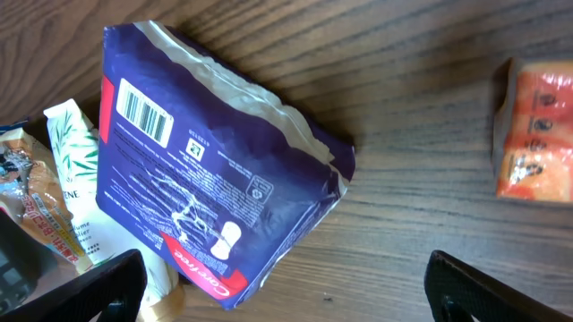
Operator: Which way must you shift to be aligned with the packet near <226, 173>: left or right?
Options: left | right
Robot: left
Operator: In the gripper's camera frame: up or down to point at the packet near <226, 173>?
Options: up | down
Robot: up
Operator: Guess how far the packet near <226, 173> is from the lens.
Options: 8.5 cm | 12.7 cm
Robot: 12.7 cm
